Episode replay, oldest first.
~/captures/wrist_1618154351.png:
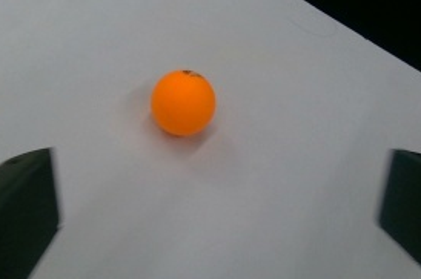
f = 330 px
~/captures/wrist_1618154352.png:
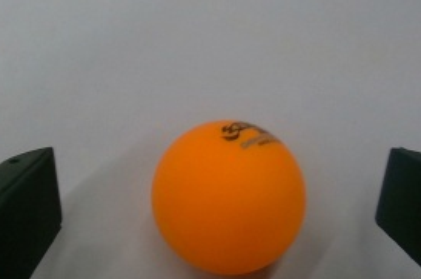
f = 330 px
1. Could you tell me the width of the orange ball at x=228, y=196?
0.038 m
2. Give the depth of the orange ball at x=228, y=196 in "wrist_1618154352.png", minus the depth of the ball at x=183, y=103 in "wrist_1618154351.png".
-0.119 m
